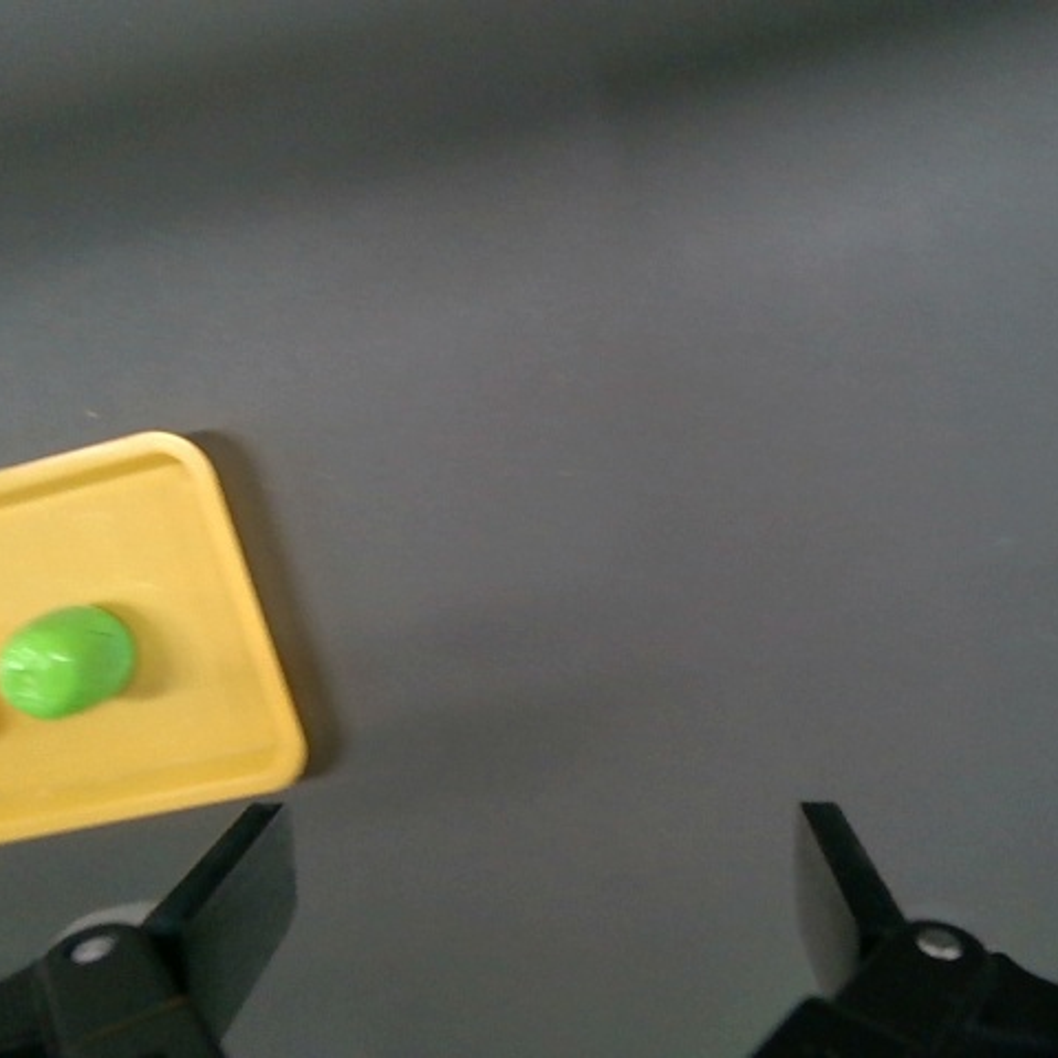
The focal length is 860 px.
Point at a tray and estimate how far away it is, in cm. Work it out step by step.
Position in the image: (120, 527)
Edges: (14, 468), (107, 820)
Span in the image = sqrt((107 - 14)^2 + (820 - 468)^2) = 364 px
True span: about 26.5 cm
Depth = focal length * true span / span in the image = 860 * 26.5 / 364 = 62.6 cm
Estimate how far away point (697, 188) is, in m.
0.524
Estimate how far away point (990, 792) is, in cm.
59.2
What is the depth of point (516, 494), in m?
0.573
